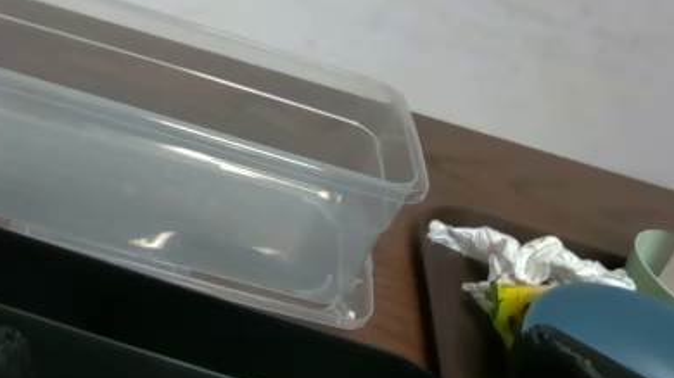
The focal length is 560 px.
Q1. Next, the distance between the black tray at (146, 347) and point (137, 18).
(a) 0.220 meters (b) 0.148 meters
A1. a

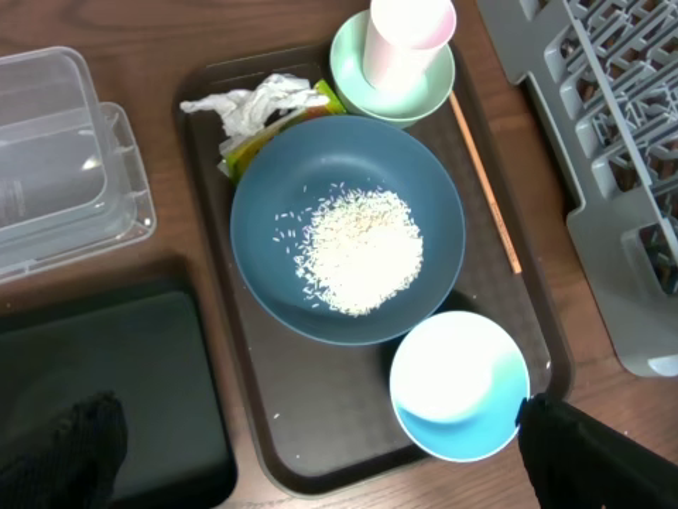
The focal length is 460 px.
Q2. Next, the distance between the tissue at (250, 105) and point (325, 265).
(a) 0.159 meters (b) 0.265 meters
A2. a

